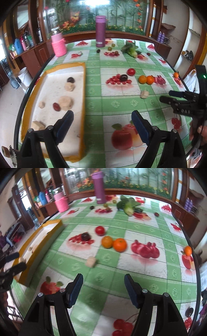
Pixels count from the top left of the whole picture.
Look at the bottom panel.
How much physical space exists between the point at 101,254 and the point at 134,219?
0.21m

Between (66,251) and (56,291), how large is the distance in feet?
0.40

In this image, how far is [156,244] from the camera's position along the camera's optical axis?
0.20 metres

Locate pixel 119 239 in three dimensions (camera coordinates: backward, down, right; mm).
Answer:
(-189, -37, 40)

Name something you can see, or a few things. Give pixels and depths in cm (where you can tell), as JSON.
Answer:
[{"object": "small orange", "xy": [188, 251]}, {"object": "tomato", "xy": [100, 230], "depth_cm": 22.4}]

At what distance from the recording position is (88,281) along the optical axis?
0.17 m

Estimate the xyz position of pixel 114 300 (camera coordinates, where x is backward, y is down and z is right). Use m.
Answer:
(-0.135, 0.091, 0.023)

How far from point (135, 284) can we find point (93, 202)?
0.55 metres

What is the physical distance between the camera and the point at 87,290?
0.503 feet

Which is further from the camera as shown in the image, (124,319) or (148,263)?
(148,263)

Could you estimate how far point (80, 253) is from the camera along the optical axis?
0.21 meters

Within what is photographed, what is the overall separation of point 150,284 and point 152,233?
175mm

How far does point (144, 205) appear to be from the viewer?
37.0 cm

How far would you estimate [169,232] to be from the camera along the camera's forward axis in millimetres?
228

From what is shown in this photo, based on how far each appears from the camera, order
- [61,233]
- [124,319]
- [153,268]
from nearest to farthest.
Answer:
1. [124,319]
2. [153,268]
3. [61,233]

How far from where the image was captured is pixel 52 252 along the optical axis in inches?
9.11

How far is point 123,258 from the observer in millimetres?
189
